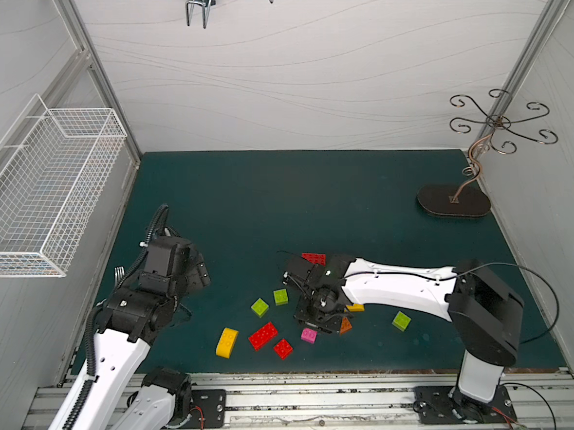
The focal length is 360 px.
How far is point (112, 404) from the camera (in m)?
0.45
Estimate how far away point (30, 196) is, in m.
0.71
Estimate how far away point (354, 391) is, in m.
0.78
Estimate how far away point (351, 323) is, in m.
0.86
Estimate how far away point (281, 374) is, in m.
0.81
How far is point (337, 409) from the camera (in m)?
0.76
